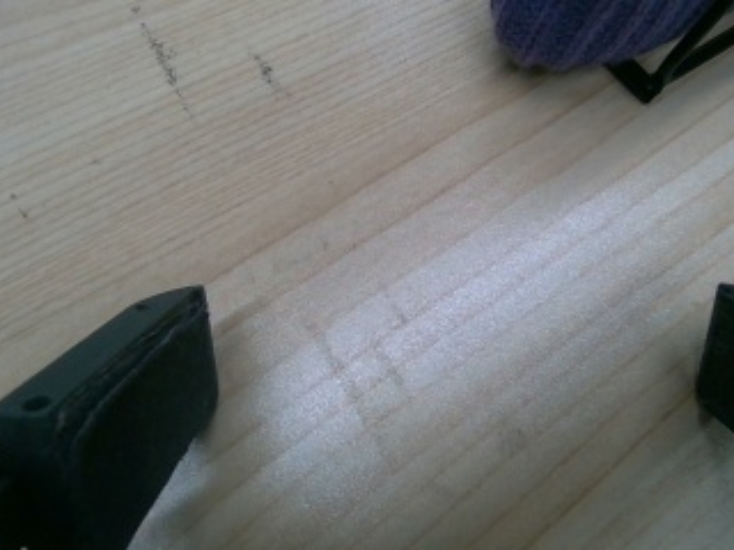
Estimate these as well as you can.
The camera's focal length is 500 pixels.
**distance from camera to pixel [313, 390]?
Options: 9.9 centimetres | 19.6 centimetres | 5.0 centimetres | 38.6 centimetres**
9.9 centimetres

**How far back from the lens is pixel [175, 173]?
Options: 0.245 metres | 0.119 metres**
0.119 metres

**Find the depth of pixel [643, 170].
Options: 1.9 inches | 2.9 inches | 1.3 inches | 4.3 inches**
4.3 inches

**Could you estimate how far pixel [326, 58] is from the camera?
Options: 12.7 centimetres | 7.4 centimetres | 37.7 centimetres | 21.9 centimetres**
12.7 centimetres

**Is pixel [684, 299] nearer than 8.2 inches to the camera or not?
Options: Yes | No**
Yes

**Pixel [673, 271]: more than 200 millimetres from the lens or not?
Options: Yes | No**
No

